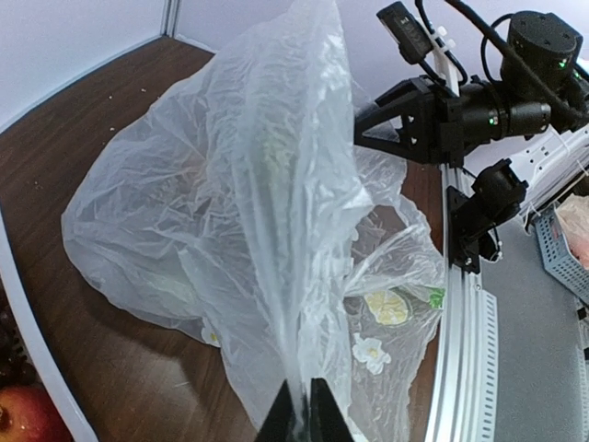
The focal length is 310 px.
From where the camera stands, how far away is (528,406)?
0.35m

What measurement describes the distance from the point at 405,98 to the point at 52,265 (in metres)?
0.38

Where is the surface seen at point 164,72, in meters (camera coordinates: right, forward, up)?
(-0.258, 0.489, 0.295)

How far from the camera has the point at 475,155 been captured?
63.5cm

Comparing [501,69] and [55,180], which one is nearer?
[501,69]

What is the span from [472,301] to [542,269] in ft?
1.10

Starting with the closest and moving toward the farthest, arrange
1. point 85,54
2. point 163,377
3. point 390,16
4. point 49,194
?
1. point 390,16
2. point 163,377
3. point 49,194
4. point 85,54

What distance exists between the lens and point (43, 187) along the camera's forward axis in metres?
0.29

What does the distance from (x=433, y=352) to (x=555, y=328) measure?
1.285 feet

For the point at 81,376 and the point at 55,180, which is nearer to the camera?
the point at 81,376

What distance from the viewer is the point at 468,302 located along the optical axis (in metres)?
0.43

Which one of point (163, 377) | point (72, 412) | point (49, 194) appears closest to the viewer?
point (72, 412)

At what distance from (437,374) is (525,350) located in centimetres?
23.1

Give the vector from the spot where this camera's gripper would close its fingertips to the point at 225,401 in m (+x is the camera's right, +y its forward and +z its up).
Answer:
(-0.072, 0.155, -0.104)

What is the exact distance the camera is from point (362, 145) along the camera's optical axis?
27.2cm

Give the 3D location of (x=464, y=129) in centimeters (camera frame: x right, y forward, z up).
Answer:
(14.4, 24.1, 9.0)

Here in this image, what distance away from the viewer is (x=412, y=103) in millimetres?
232

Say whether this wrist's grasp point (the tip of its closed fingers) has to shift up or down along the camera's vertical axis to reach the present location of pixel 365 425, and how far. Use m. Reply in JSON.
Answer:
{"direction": "down", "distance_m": 0.147}

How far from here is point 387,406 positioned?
28.9 cm

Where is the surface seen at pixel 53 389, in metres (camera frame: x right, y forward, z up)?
(-0.145, 0.124, -0.093)

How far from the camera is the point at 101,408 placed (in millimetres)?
202

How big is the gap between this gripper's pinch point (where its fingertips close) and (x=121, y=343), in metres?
0.23

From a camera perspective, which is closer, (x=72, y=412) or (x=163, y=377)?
(x=72, y=412)

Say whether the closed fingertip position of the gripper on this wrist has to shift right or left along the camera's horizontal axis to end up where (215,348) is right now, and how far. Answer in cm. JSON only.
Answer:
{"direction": "left", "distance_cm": 8.4}

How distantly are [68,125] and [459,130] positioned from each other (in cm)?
49.4

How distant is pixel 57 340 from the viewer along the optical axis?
21.5 cm

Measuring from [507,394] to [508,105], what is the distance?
40.3 centimetres
